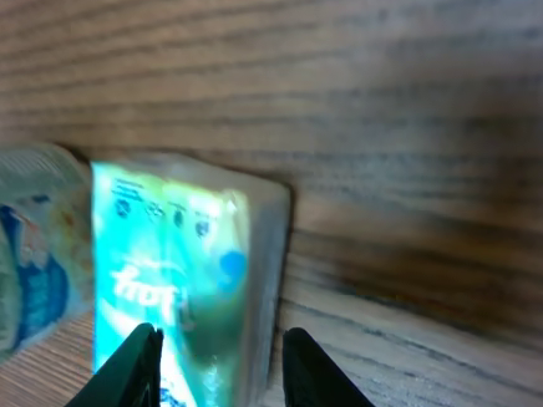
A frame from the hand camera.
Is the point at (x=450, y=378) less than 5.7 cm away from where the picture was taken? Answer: no
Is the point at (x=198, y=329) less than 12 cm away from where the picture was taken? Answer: yes
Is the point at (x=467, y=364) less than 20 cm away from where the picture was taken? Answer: yes
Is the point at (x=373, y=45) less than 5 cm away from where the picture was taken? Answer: no
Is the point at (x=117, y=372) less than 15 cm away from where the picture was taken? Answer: yes
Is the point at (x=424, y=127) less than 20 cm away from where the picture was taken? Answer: yes
